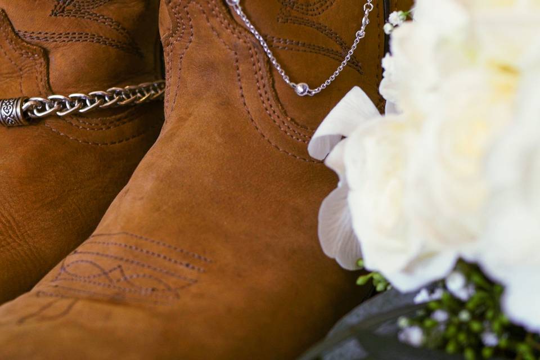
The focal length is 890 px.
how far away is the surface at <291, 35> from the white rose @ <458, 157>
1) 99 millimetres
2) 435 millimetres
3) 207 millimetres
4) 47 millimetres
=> 3
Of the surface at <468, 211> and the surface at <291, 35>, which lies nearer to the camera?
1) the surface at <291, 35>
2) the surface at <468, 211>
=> 2
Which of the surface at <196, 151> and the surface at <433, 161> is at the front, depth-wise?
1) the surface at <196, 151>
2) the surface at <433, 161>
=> 2
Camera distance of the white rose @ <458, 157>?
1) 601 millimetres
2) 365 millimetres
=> 2
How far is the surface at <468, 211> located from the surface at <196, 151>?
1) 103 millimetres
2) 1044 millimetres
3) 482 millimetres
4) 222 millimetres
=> 4
